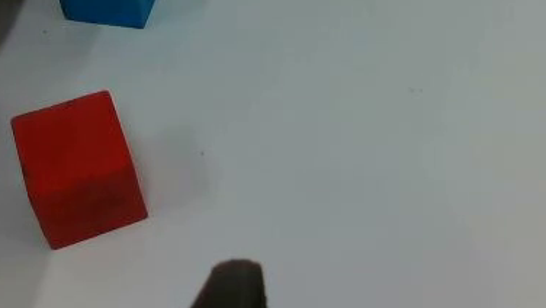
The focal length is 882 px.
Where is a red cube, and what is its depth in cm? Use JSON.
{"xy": [77, 169], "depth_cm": 40.1}
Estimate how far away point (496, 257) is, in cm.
42.1
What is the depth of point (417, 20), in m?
0.524
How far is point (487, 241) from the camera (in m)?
0.427
